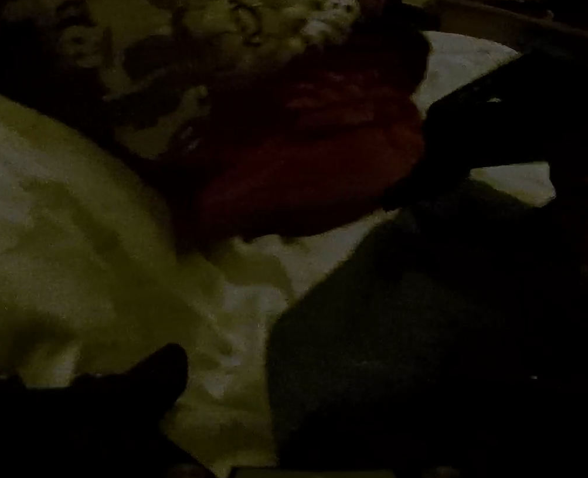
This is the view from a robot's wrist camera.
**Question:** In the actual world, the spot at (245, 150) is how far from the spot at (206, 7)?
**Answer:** Somewhere around 12.9 centimeters.

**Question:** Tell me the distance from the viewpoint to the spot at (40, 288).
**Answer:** I'd estimate 11.3 centimeters.

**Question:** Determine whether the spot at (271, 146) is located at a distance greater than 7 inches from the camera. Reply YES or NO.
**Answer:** YES

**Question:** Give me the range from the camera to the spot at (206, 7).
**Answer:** It's 31.3 centimeters away.

